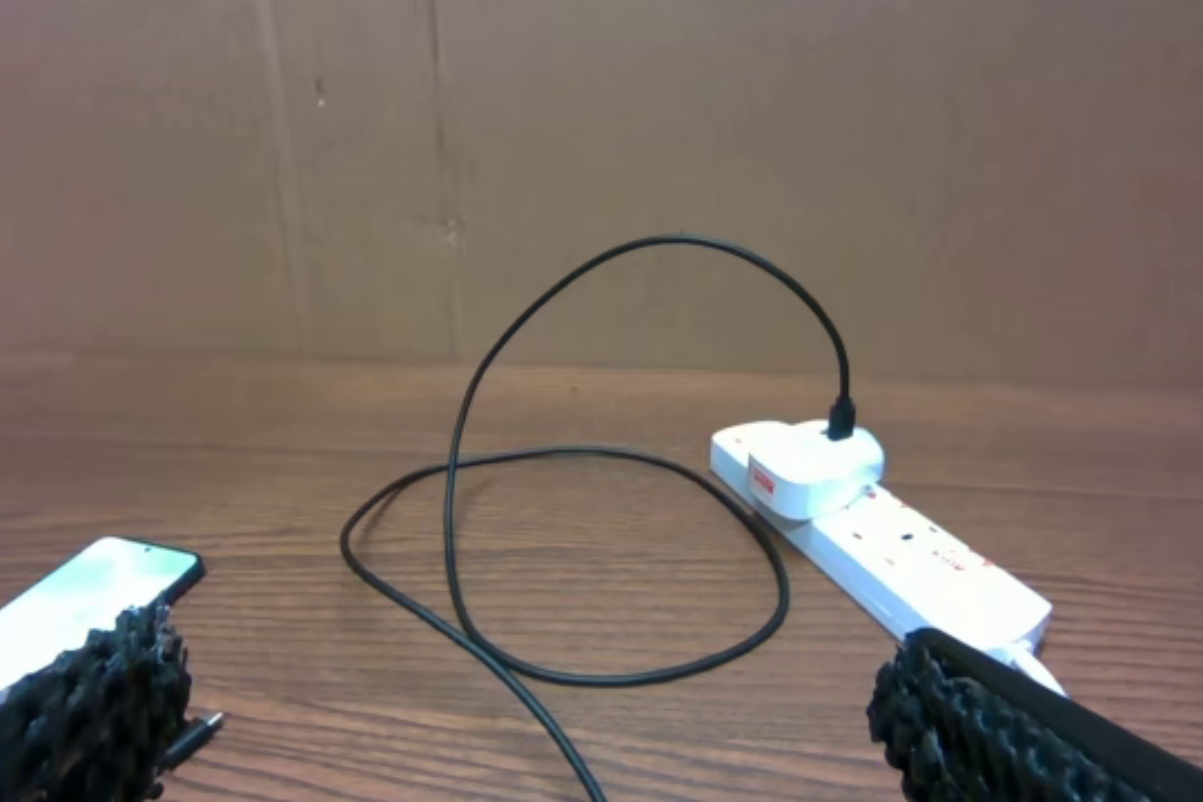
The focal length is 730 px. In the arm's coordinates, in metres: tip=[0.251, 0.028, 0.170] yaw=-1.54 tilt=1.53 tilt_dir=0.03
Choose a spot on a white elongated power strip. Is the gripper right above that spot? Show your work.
White elongated power strip: at (914, 575)
Where the gripper would land: below the image
Offset right in the image ≈ 0.165 m
Offset up in the image ≈ 0.196 m
Image right, in the arm's axes = (cos(yaw), sin(yaw)) = (cos(-1.54), sin(-1.54)) = (0.031, -1.000)
Image up, in the arm's axes = (-sin(yaw), cos(yaw)) = (1.000, 0.031)
Move = offset right × image right + offset up × image up = 0.165 × (0.031, -1.000) + 0.196 × (1.000, 0.031) = (0.201, -0.159) m
New position = tip + move = (0.251, 0.028) + (0.201, -0.159) = (0.452, -0.131) m
Distance to move = √(0.201² + (-0.159)²) = 0.256 m
Lined up (within 0.02 m)? 0.256 ≥ 0.02, so no
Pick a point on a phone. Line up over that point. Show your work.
Phone: at (121, 575)
Where the gripper would land: below the image
Offset right in the image ≈ -0.235 m
Offset up in the image ≈ 0.229 m
Image right, in the arm's axes = (cos(yaw), sin(yaw)) = (cos(-1.54), sin(-1.54)) = (0.031, -1.000)
Image up, in the arm's axes = (-sin(yaw), cos(yaw)) = (1.000, 0.031)
Move = offset right × image right + offset up × image up = -0.235 × (0.031, -1.000) + 0.229 × (1.000, 0.031) = (0.222, 0.242) m
New position = tip + move = (0.251, 0.028) + (0.222, 0.242) = (0.473, 0.270) m
Distance to move = √(0.222² + 0.242²) = 0.328 m
Already lined up (within 0.02 m)? 0.328 ≥ 0.02, so no
